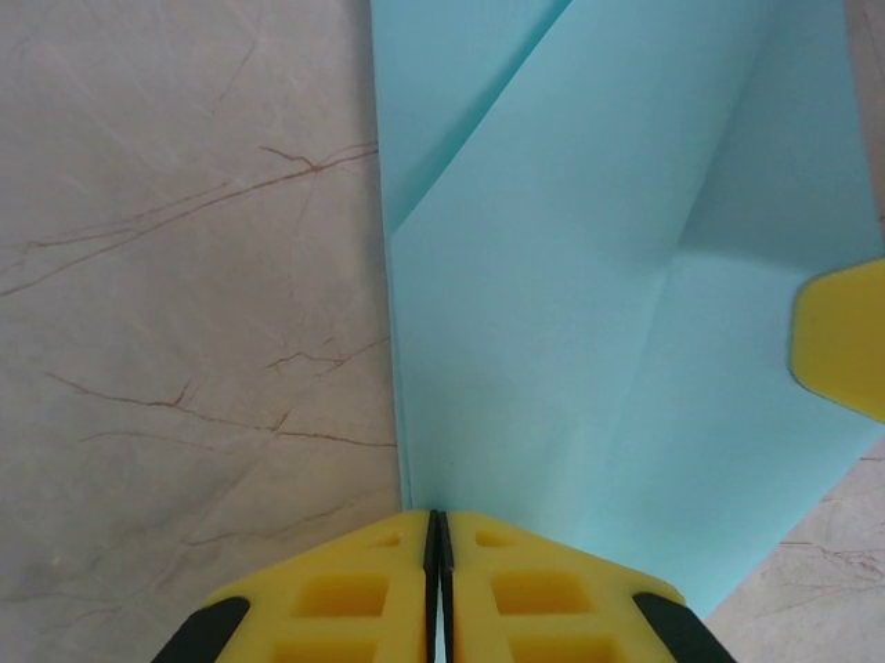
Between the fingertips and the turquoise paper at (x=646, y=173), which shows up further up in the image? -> The turquoise paper at (x=646, y=173)
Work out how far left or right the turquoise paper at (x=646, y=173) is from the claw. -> 3.6 centimeters right
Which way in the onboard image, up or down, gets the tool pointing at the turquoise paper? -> Up
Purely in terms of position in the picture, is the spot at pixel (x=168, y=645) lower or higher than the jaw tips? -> Lower
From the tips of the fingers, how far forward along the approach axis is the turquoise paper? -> Approx. 2.9 centimeters
